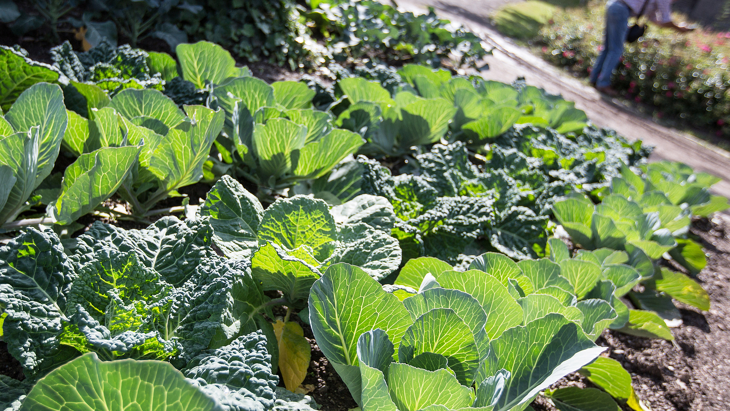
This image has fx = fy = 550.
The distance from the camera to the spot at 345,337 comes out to ninety-one centimetres.
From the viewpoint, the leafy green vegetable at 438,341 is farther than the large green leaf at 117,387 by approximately twenty-six centimetres.
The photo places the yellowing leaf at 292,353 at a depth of one hundred five centimetres.
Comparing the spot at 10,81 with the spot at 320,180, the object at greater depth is the spot at 320,180.
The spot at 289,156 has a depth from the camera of one hundred thirty-nine centimetres.
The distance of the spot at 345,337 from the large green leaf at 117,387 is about thirty-seven centimetres.
